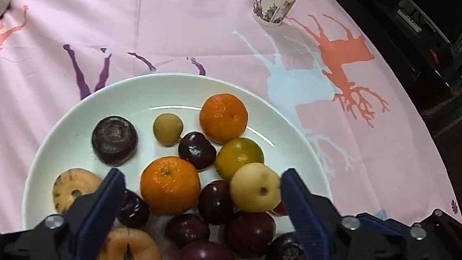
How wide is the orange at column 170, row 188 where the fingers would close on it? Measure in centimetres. 4.5 cm
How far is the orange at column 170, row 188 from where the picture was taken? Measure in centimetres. 17.4 cm
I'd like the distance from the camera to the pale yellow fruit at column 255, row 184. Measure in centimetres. 16.4 cm
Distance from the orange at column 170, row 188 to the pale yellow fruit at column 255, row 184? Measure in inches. 2.3 in
